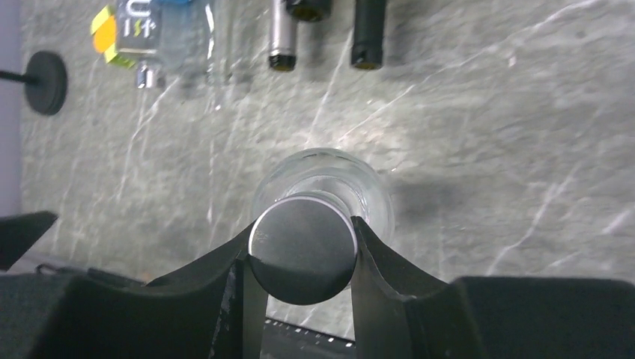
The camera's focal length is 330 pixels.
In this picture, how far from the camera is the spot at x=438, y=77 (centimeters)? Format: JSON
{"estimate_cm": 30.3}
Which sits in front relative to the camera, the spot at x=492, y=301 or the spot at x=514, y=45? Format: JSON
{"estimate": "spot at x=492, y=301"}
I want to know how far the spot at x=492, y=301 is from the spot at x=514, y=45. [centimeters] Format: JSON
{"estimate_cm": 31.2}
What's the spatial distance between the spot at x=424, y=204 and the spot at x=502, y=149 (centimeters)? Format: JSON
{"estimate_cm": 8.3}
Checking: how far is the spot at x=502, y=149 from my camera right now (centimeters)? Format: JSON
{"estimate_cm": 28.2}
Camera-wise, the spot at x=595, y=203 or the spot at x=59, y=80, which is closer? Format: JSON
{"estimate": "spot at x=595, y=203"}
